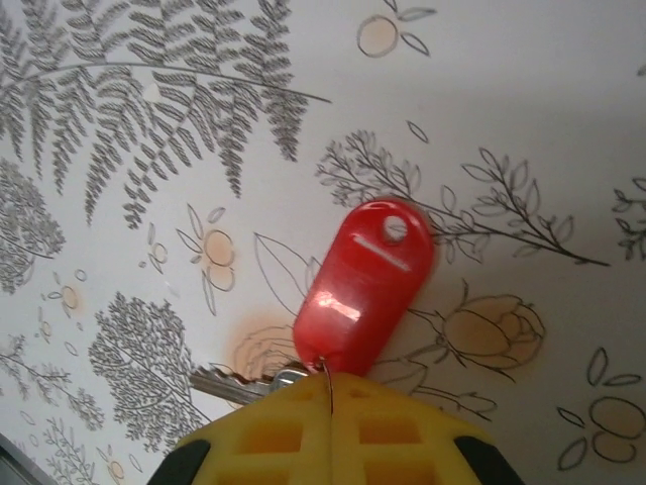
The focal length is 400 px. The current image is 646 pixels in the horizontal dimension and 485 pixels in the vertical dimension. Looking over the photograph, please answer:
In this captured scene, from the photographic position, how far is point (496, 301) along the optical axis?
0.079m

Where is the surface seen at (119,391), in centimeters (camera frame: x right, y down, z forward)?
(-7.7, 5.6, 14.6)

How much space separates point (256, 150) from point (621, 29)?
0.245 ft

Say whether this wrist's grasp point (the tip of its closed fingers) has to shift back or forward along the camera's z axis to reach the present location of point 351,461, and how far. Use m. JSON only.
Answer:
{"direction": "back", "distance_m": 0.036}

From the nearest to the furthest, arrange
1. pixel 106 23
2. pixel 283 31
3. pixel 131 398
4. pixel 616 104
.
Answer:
pixel 616 104
pixel 283 31
pixel 106 23
pixel 131 398

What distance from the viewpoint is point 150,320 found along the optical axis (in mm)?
130

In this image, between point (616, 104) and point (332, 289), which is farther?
point (332, 289)

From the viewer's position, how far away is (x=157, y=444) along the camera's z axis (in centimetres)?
14.1

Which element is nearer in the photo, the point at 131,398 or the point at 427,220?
the point at 427,220

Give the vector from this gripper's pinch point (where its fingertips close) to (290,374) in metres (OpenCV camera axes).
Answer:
(-0.011, 0.000, 0.013)

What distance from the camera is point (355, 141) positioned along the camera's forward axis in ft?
0.284

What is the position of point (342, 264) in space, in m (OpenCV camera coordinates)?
(0.004, 0.005, 0.091)

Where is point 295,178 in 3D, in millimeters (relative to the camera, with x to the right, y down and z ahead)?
(-7, -15, 95)

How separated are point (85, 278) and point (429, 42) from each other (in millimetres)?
137

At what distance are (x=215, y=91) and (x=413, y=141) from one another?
0.177 ft

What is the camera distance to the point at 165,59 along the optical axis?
107 mm

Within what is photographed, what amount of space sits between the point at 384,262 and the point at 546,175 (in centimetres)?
3.5

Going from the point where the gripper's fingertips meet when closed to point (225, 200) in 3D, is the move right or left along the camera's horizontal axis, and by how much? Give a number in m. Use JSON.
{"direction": "left", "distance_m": 0.028}

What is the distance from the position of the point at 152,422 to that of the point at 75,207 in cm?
8.1

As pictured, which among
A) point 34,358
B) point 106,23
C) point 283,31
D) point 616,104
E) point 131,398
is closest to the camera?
point 616,104

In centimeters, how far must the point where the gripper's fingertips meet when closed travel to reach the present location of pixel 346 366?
0.7

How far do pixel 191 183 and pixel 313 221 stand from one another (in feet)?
0.131

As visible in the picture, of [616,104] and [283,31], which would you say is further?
[283,31]

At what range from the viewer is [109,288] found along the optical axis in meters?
0.137

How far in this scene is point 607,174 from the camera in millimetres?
67

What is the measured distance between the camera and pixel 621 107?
6.4cm

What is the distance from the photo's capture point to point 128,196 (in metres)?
0.124
